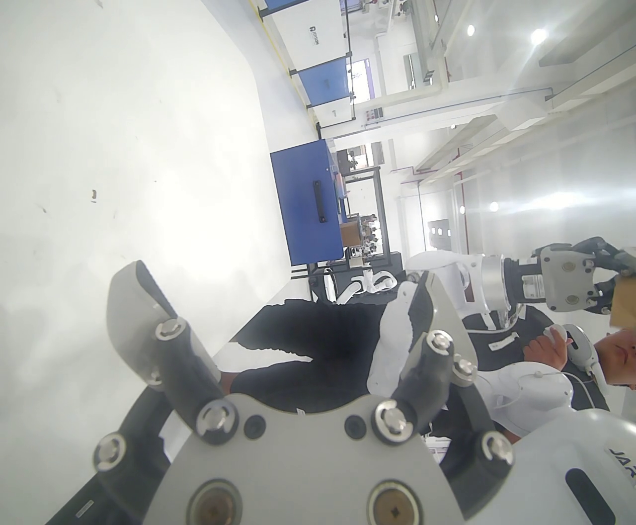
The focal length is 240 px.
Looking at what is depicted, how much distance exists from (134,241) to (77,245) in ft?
0.173

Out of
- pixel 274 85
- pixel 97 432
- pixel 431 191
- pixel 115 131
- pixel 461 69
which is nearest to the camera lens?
pixel 97 432

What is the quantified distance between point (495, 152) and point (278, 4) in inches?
225.90

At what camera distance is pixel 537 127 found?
443.1 centimetres

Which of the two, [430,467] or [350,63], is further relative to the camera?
[350,63]

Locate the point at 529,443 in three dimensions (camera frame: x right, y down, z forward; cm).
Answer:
(31.1, 25.5, 30.1)

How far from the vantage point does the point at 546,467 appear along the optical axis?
257mm

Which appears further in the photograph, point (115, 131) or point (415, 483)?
point (115, 131)

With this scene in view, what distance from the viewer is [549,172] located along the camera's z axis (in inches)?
171.19

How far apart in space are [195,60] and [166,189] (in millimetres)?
255

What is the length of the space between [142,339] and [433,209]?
8.239m

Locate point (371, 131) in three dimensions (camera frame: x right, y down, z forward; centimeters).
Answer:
(145.8, -305.6, 544.5)

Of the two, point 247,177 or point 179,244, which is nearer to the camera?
point 179,244

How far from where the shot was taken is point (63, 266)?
16.6 cm

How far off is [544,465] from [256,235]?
1.884 ft

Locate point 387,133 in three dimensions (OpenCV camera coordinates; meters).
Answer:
(1.864, -3.027, 5.512)

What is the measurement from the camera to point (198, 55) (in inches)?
14.85

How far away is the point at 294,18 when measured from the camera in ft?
9.945

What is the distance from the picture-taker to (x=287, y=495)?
45 millimetres

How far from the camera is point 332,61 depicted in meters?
3.907

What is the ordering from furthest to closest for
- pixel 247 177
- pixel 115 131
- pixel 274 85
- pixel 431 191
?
pixel 431 191 → pixel 274 85 → pixel 247 177 → pixel 115 131

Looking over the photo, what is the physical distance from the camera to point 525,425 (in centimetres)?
39.3

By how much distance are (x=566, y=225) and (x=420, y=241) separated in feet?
11.357
